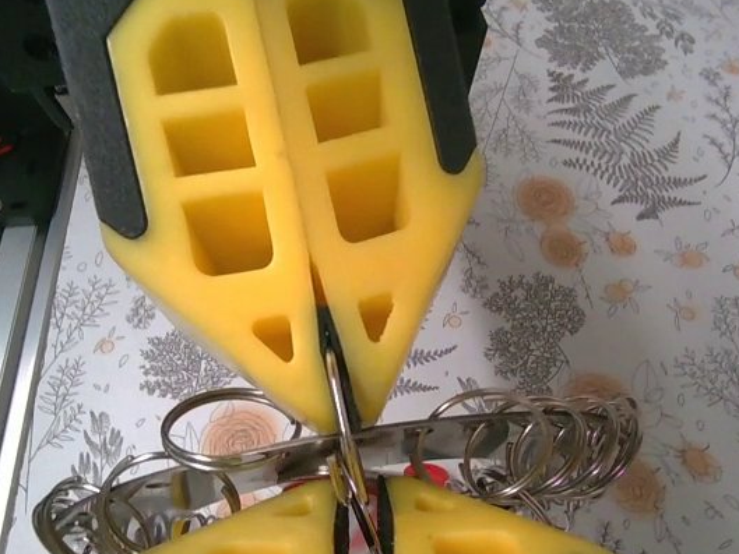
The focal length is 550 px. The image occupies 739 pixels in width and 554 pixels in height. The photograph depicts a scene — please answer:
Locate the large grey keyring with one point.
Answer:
[443, 436]

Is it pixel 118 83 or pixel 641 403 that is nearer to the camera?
pixel 118 83

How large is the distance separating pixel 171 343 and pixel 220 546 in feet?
0.86

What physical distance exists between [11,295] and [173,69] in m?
0.32

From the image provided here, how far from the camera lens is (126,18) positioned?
0.07m

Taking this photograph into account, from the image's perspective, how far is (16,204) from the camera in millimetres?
356

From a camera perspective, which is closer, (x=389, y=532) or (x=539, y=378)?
(x=389, y=532)

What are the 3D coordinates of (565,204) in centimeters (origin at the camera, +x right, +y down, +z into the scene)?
(13.2, -4.9, 37.4)

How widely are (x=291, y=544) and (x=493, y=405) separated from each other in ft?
0.80

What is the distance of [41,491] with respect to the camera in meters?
0.27

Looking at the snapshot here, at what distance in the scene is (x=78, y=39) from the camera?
0.07m

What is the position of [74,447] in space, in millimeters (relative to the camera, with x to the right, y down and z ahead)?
(-156, 90, 279)

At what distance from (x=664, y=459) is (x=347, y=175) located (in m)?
0.28

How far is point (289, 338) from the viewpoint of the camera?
0.244 feet

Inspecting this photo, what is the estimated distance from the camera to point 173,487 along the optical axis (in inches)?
5.70

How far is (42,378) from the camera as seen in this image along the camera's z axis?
0.981 ft

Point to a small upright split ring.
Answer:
(335,383)

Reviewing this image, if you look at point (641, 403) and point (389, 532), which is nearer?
point (389, 532)

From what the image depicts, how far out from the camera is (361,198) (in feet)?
0.26
